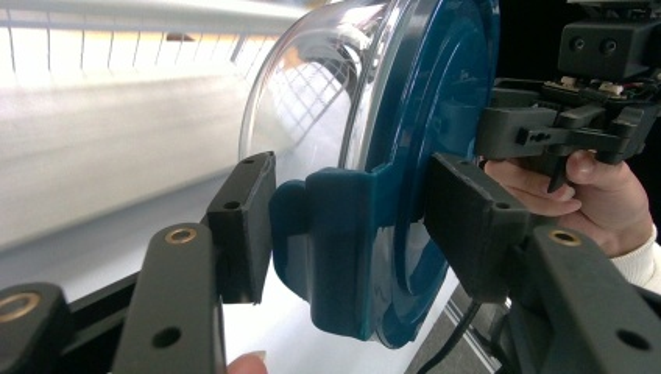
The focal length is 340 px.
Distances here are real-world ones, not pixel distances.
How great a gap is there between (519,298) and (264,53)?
1.785ft

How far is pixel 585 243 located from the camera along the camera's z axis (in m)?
0.071

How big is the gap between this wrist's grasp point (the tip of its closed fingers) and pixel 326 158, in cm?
0.9

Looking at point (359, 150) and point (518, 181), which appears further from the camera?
point (518, 181)

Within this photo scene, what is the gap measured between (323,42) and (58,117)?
0.940ft

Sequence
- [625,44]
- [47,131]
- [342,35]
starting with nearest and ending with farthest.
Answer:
1. [342,35]
2. [625,44]
3. [47,131]

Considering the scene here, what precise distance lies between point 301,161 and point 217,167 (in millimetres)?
260

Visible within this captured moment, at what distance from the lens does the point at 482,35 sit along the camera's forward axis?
143mm

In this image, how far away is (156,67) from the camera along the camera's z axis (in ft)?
1.267

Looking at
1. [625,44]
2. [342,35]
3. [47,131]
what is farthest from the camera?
[47,131]

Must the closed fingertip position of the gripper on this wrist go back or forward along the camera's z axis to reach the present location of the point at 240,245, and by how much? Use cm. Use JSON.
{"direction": "back", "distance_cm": 2.7}

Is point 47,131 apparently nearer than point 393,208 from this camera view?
No

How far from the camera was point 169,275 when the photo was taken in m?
0.064

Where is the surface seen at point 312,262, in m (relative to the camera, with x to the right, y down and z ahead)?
(-0.006, 0.023, 0.106)

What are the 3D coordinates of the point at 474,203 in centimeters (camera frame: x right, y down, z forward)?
(3.7, 0.4, 8.8)

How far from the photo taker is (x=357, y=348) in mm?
353

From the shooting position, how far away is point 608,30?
0.199 m

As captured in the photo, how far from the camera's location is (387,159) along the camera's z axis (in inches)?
3.85

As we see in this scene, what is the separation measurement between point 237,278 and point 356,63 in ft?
0.238

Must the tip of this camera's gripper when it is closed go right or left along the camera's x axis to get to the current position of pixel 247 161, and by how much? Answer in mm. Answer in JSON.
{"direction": "left", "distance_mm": 32}

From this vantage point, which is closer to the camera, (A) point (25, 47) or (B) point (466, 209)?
(B) point (466, 209)

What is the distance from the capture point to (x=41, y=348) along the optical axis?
5.2 centimetres

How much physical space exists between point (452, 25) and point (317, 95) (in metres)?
0.050

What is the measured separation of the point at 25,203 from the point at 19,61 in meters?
0.146

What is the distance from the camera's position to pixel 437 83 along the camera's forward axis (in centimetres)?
10.6

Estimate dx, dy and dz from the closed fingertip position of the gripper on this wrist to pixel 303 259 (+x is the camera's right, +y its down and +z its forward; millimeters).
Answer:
(-14, 29, 7)

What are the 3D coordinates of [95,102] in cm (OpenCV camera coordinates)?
(-22.4, -8.2, 32.0)
